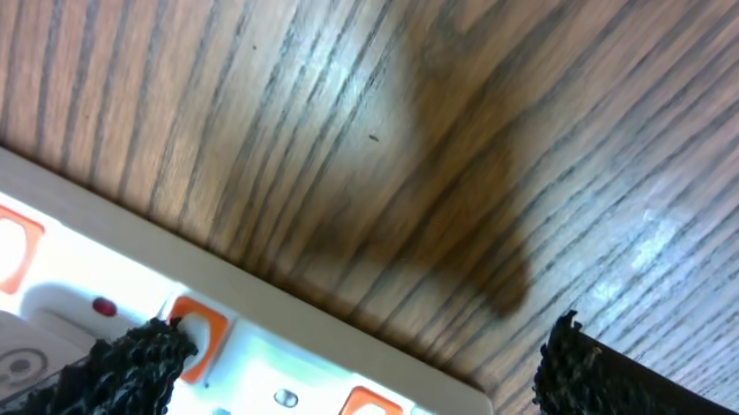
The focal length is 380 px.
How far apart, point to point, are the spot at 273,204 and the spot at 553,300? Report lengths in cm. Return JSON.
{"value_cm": 8.4}
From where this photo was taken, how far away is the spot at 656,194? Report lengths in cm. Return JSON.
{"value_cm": 9.0}
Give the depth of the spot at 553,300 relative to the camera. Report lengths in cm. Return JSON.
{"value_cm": 10.5}
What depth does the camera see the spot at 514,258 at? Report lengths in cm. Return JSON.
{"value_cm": 10.2}
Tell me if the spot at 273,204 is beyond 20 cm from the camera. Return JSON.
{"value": false}
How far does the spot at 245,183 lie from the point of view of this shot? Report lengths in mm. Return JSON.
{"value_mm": 106}
